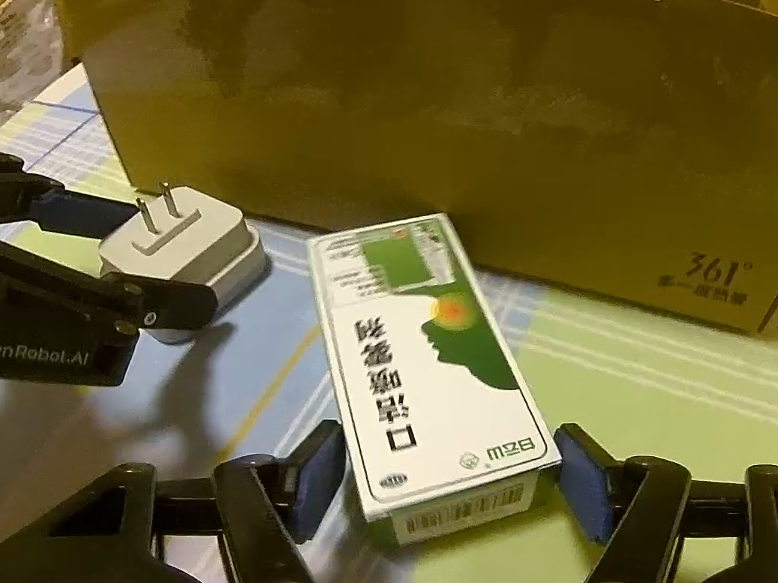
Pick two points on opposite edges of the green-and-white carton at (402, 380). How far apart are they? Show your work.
Physical size ~ 4.7 cm
Edges: (336, 398), (509, 351)
Apparent size = sqrt((509 - 336)**2 + (398 - 351)**2) = 179 px
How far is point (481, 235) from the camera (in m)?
0.220
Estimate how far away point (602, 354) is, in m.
0.207
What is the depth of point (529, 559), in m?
0.154
